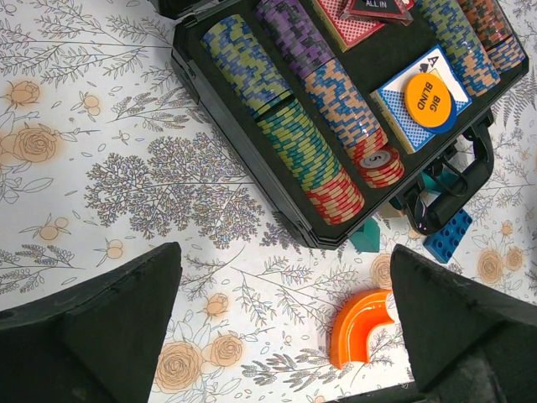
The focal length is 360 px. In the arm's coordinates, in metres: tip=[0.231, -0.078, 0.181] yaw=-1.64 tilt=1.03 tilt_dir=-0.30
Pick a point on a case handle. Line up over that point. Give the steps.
Case handle: at (467, 180)
Spot straight below the gripper: (212, 249)
Gap right in the picture ≈ 0.251 m
Gap up in the picture ≈ 0.070 m
Picture right, in the arm's axes = (cos(yaw), sin(yaw)) = (cos(-1.64), sin(-1.64)) = (-0.069, -0.998)
Picture up, in the arm's axes = (-sin(yaw), cos(yaw)) = (0.998, -0.069)
Move = gap right * picture right + gap up * picture up = 0.251 * (-0.069, -0.998) + 0.070 * (0.998, -0.069) = (0.053, -0.255) m
Goal = tip + move = (0.231, -0.078) + (0.053, -0.255) = (0.284, -0.333) m
Length of the move = sqrt(0.053^2 + (-0.255)^2) = 0.260 m
Already lined up (within 0.02 m)? 0.260 >= 0.02, so no
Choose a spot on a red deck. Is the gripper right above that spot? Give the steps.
Red deck: at (350, 25)
Spot straight below the gripper: (212, 249)
Gap right in the picture ≈ 0.099 m
Gap up in the picture ≈ 0.188 m
Picture right, in the arm's axes = (cos(yaw), sin(yaw)) = (cos(-1.64), sin(-1.64)) = (-0.069, -0.998)
Picture up, in the arm's axes = (-sin(yaw), cos(yaw)) = (0.998, -0.069)
Move = gap right * picture right + gap up * picture up = 0.099 * (-0.069, -0.998) + 0.188 * (0.998, -0.069) = (0.181, -0.112) m
Goal = tip + move = (0.231, -0.078) + (0.181, -0.112) = (0.412, -0.190) m
Length of the move = sqrt(0.181^2 + (-0.112)^2) = 0.213 m
Lined up (within 0.02 m)? 0.213 >= 0.02, so no
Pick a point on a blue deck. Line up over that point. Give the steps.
Blue deck: at (400, 117)
Spot straight below the gripper: (212, 249)
Gap right in the picture ≈ 0.148 m
Gap up in the picture ≈ 0.115 m
Picture right, in the arm's axes = (cos(yaw), sin(yaw)) = (cos(-1.64), sin(-1.64)) = (-0.069, -0.998)
Picture up, in the arm's axes = (-sin(yaw), cos(yaw)) = (0.998, -0.069)
Move = gap right * picture right + gap up * picture up = 0.148 * (-0.069, -0.998) + 0.115 * (0.998, -0.069) = (0.105, -0.156) m
Goal = tip + move = (0.231, -0.078) + (0.105, -0.156) = (0.336, -0.234) m
Length of the move = sqrt(0.105^2 + (-0.156)^2) = 0.188 m
Already lined up (within 0.02 m)? 0.188 >= 0.02, so no
